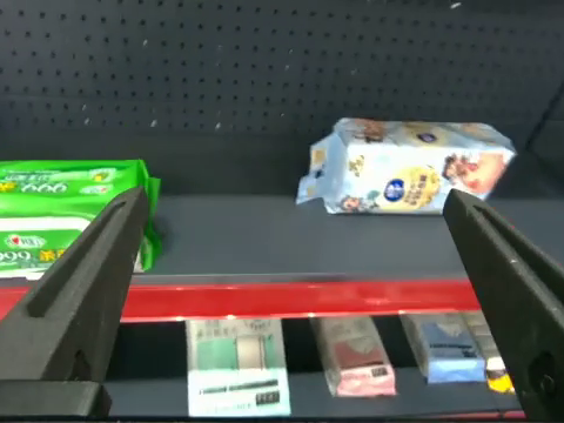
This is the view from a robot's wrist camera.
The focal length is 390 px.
The pale blue pack at (389, 166) measures 109 mm across.
The pale blue pack at (389, 166) lies at roughly 441 mm from the camera.
Lengthwise, the pale blue pack at (389, 166) comes in at around 234 mm.
